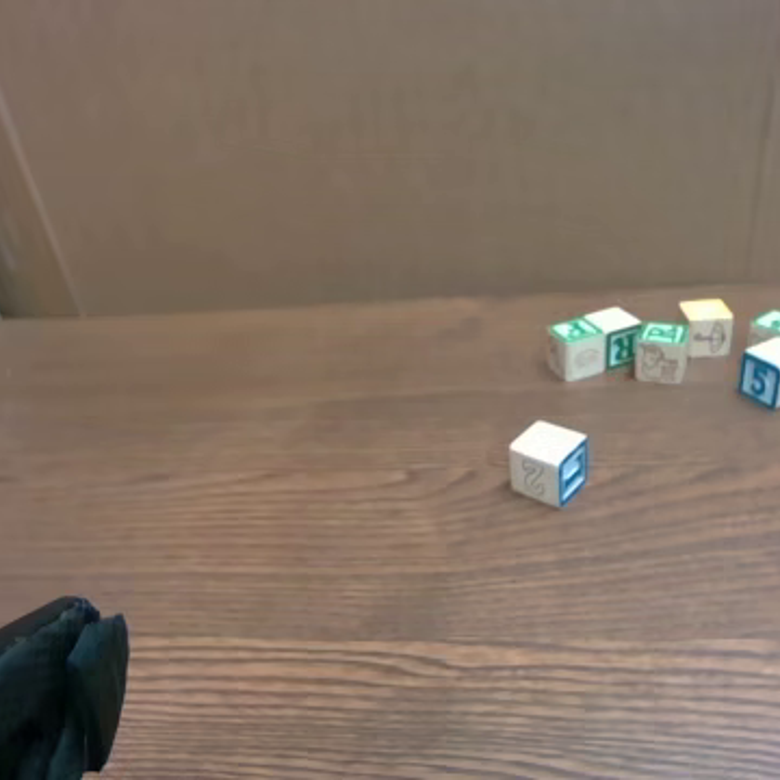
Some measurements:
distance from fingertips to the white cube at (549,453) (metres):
0.268
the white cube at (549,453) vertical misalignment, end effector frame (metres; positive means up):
-0.114
